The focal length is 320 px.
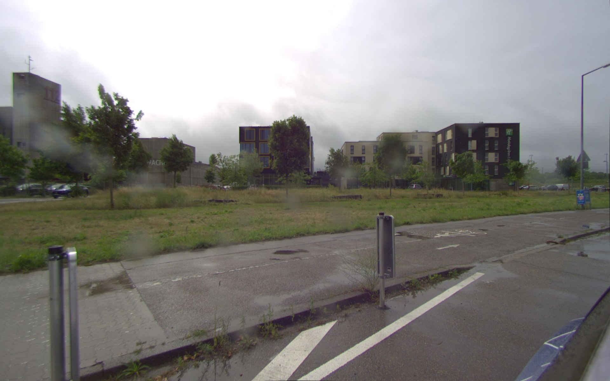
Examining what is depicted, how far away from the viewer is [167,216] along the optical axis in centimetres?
1317

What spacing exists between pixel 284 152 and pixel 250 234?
1776cm

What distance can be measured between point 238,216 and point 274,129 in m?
13.9

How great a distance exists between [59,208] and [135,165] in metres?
25.3

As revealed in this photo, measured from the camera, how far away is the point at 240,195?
92.1ft

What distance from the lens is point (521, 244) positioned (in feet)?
25.3

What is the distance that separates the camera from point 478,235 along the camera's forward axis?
871cm

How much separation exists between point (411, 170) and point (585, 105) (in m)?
53.3

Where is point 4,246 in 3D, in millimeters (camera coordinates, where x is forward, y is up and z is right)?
(6826, -1246, -6410)

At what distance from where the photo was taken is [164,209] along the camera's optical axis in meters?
17.8

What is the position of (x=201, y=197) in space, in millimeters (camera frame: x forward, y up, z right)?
(23200, -773, -7284)

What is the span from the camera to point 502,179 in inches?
3042

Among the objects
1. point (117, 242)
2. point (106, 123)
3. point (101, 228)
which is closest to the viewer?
point (117, 242)

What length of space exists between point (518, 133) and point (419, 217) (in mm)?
82433

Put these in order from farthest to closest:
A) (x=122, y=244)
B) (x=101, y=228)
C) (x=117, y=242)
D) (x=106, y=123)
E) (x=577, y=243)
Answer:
1. (x=106, y=123)
2. (x=101, y=228)
3. (x=577, y=243)
4. (x=117, y=242)
5. (x=122, y=244)

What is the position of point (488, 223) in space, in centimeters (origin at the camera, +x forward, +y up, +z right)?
(1134, -128, 674)

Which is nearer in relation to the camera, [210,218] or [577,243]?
[577,243]

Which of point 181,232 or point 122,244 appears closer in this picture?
point 122,244

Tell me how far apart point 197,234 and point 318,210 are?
862 cm

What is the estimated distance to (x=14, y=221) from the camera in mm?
11590

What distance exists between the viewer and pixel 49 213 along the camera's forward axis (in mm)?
14438

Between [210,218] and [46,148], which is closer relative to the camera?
[210,218]

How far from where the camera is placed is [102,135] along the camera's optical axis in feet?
57.6
